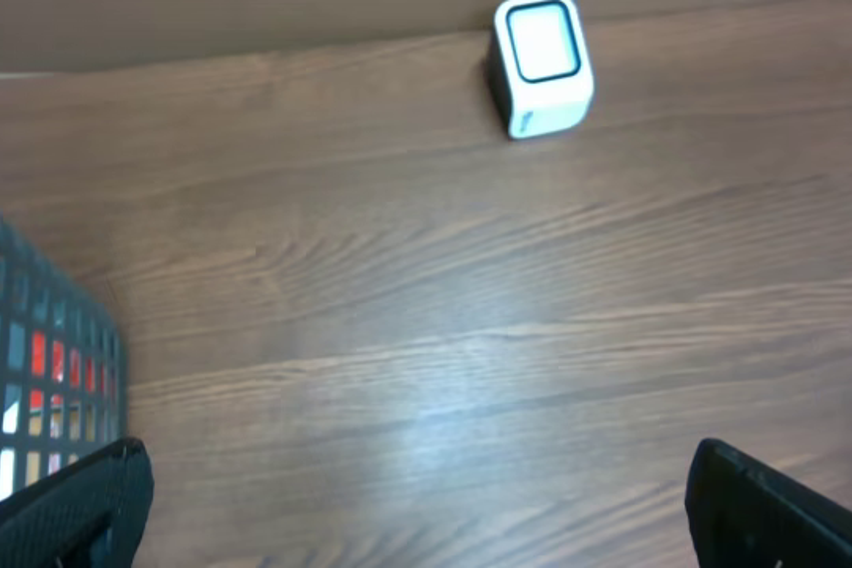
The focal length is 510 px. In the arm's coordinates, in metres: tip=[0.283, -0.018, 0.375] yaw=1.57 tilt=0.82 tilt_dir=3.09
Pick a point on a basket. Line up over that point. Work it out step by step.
Basket: at (13, 347)
Where the gripper would land: (383, 475)
Error right in the image ≈ -0.214 m
Error up in the image ≈ 0.064 m
Image right, in the arm's axes = (cos(yaw), sin(yaw)) = (cos(1.57), sin(1.57)) = (0.001, 1.000)
Image up, in the arm's axes = (-sin(yaw), cos(yaw)) = (-1.000, 0.001)
Move = error right · image right + error up · image up = -0.214 · (0.001, 1.000) + 0.064 · (-1.000, 0.001) = (-0.064, -0.214) m
Target = tip + move = (0.283, -0.018) + (-0.064, -0.214) = (0.219, -0.232) m
Length of the move = √((-0.064)² + (-0.214)²) = 0.223 m
Already lined up (within 0.02 m)? 0.223 ≥ 0.02, so no
